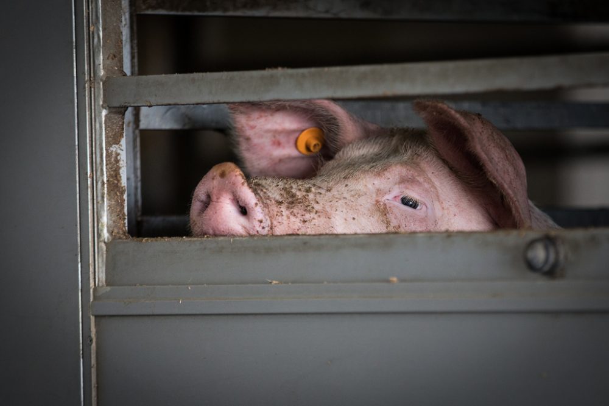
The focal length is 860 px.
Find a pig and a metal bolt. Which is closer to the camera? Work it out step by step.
Pig: pixel (363, 176), depth ≈ 96.7 cm
Metal bolt: pixel (543, 255), depth ≈ 73.3 cm
Comparison: 73.3 < 96.7
Closer to the camera: metal bolt
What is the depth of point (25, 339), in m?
0.80
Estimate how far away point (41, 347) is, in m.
0.80
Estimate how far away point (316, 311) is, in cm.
75.7
